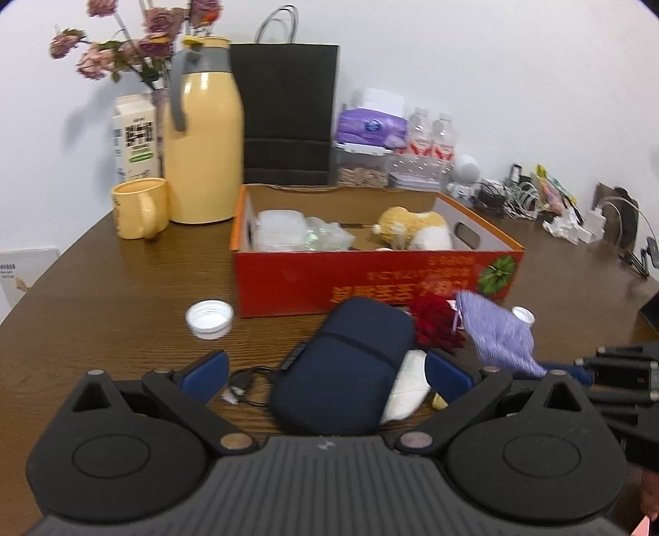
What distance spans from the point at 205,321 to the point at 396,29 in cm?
73.9

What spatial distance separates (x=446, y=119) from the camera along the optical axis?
2.127 feet

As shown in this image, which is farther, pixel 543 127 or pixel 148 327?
pixel 543 127

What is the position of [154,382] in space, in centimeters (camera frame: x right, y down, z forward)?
(-5.4, 3.3, 8.1)

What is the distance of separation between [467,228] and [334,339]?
0.320 metres

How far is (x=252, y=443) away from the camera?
0.194 ft

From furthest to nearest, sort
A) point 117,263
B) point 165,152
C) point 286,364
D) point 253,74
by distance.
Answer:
point 253,74
point 165,152
point 117,263
point 286,364

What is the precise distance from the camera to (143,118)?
1.453ft

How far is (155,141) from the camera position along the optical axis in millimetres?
485

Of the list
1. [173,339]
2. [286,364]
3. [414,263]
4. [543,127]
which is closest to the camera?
[286,364]

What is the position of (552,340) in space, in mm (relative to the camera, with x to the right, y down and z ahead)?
(263, 76, 284)

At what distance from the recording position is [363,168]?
0.592 meters

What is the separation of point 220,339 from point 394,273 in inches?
6.76

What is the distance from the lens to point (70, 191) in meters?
0.610

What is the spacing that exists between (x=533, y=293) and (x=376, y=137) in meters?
0.399

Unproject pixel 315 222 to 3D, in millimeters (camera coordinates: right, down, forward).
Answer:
(-13, -60, 344)

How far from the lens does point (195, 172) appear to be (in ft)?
1.412

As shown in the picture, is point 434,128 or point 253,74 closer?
point 253,74

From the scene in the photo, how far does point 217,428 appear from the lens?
64 millimetres

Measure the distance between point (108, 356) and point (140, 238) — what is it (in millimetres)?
258

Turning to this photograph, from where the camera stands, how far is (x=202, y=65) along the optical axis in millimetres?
363

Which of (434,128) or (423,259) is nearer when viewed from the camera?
(423,259)

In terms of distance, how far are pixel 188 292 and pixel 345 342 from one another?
195 mm
